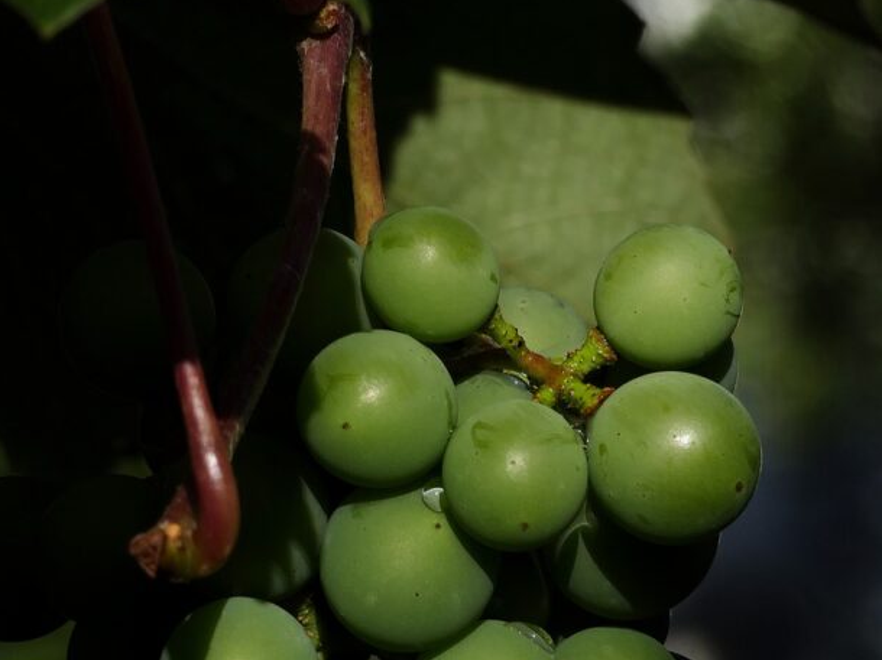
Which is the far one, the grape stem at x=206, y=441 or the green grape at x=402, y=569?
the green grape
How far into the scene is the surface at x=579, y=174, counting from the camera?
0.296 m
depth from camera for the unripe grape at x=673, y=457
0.209 m
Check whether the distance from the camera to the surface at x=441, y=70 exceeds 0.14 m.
yes
